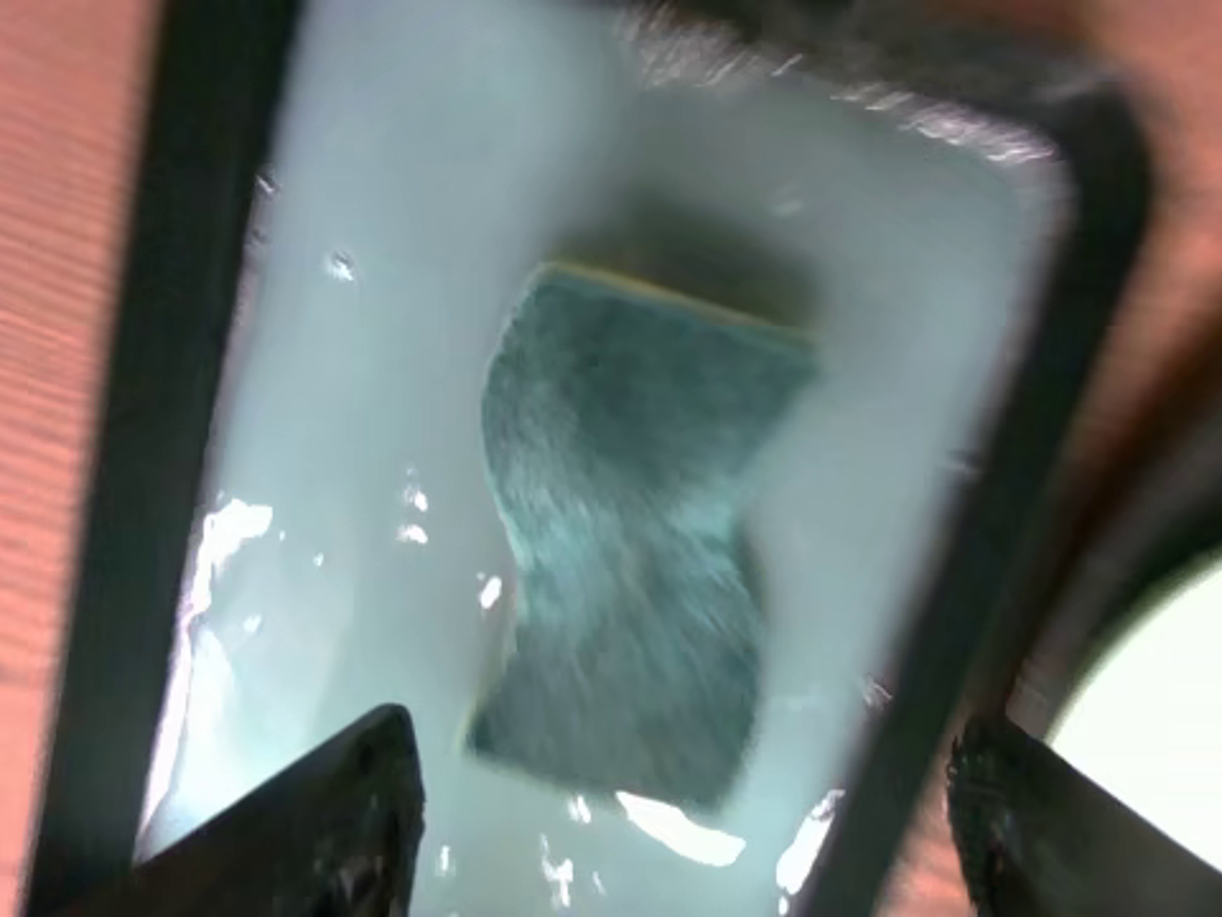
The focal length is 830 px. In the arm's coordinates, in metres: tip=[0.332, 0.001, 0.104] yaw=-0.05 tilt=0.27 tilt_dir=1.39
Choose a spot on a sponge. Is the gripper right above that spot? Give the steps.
Sponge: pixel (630, 559)
Going straight down, the gripper lands at: (667, 538)
Offset right in the image ≈ -0.009 m
Offset up in the image ≈ -0.005 m
Image right, in the arm's axes = (cos(yaw), sin(yaw)) = (cos(-0.05), sin(-0.05)) = (0.999, -0.050)
Image up, in the arm's axes = (-sin(yaw), cos(yaw)) = (0.050, 0.999)
Move = offset right × image right + offset up × image up = -0.009 × (0.999, -0.050) + (-0.005) × (0.050, 0.999) = (-0.009, -0.005) m
Target = tip + move = (0.332, 0.001) + (-0.009, -0.005) = (0.323, -0.004) m
Length of the move = √((-0.009)² + (-0.005)²) = 0.010 m
Lined up (within 0.02 m)? 0.010 < 0.02, so yes
